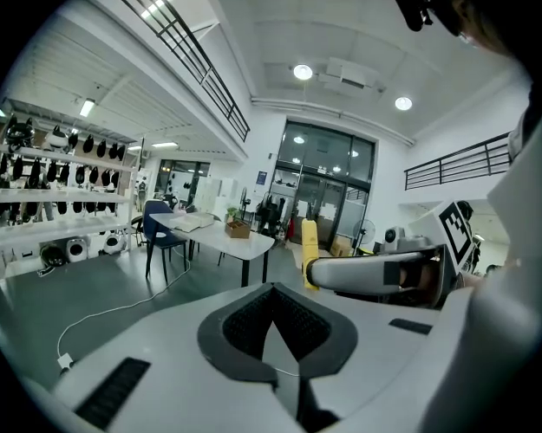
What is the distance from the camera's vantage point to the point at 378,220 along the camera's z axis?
144.61 inches

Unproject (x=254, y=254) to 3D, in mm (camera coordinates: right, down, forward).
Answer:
(-107, 246, 828)

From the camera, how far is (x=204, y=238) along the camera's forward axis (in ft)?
2.781

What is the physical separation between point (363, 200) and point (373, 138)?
237.8cm

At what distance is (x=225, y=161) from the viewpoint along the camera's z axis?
456.8cm

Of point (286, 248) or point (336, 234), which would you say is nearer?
point (286, 248)

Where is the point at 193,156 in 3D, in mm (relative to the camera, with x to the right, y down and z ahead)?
(-3252, -2557, 4761)

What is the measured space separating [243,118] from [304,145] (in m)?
2.365

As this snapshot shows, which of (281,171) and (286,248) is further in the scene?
(281,171)

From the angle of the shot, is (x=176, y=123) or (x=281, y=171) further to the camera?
(x=281, y=171)

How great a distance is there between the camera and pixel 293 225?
398.6 cm

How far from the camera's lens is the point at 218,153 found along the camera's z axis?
455.0cm

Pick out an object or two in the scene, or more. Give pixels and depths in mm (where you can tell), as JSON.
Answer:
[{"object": "knife", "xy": [311, 245]}, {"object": "brown wooden box", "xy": [240, 229], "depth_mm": 1054}]

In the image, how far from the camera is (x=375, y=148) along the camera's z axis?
149.86 inches

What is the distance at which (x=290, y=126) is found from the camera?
4.470m

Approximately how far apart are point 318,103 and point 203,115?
12.418 ft

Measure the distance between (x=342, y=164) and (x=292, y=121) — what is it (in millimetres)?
2555

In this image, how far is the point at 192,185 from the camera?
5102 millimetres
